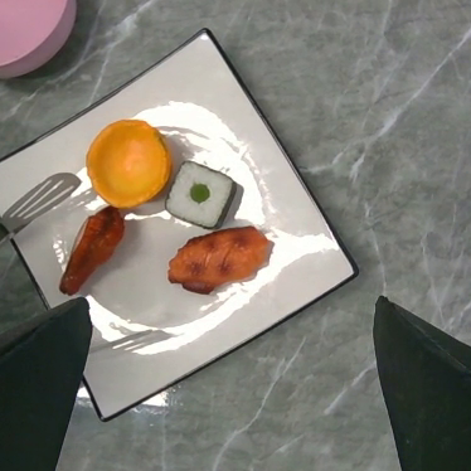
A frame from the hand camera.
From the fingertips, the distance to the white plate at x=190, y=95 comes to 26 centimetres.
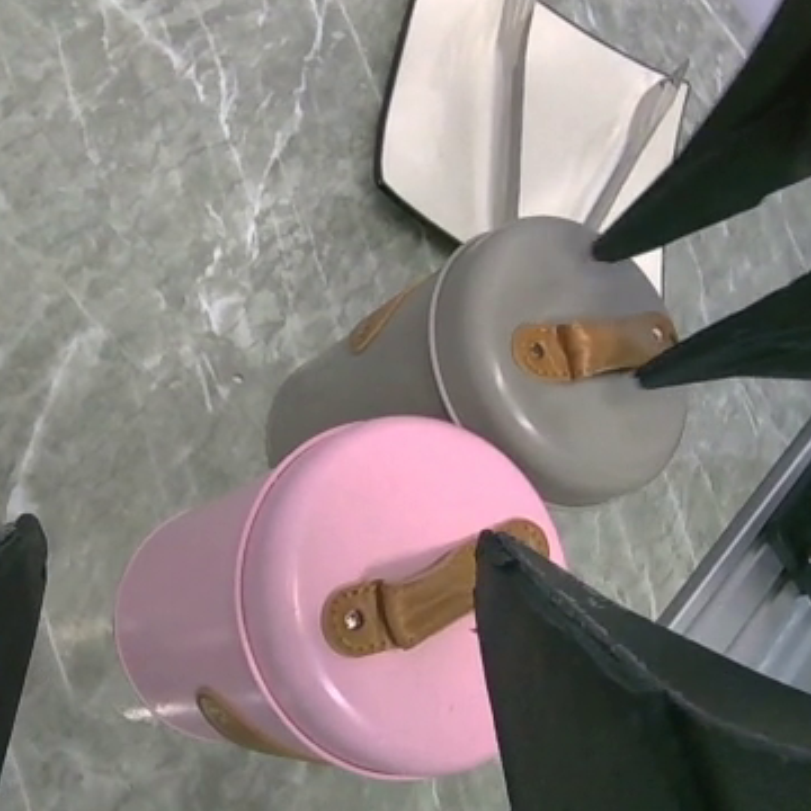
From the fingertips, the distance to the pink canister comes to 9 centimetres.
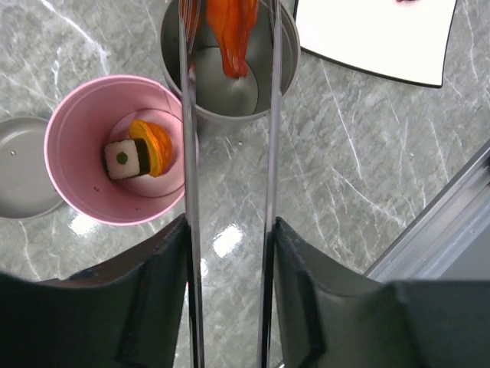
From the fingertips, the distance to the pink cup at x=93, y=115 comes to 18 centimetres.
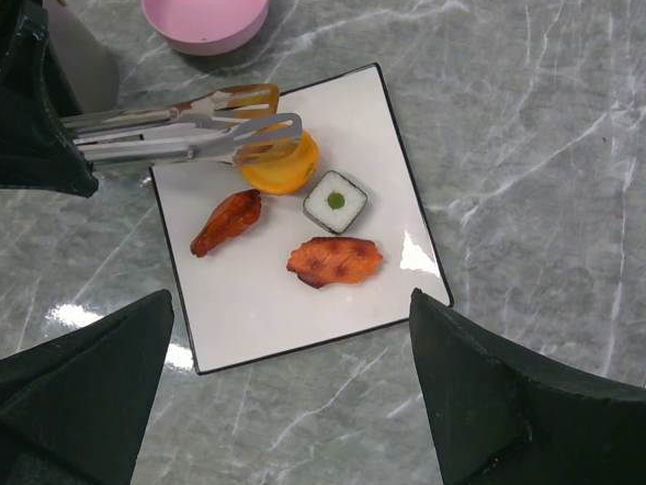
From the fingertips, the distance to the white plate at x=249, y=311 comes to 22 centimetres.
